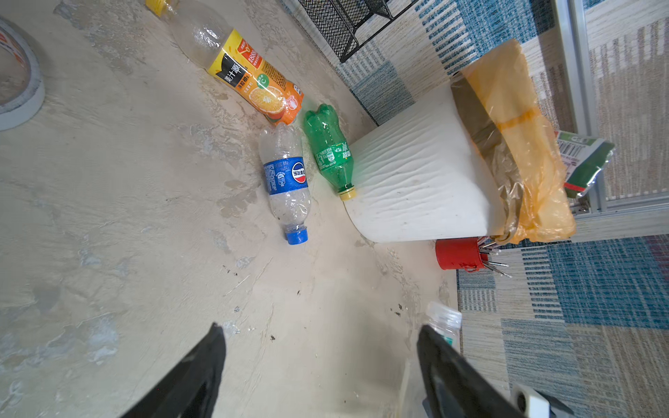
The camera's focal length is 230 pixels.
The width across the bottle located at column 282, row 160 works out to 5.3 centimetres.
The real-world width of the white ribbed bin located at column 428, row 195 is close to 23.4 centimetres.
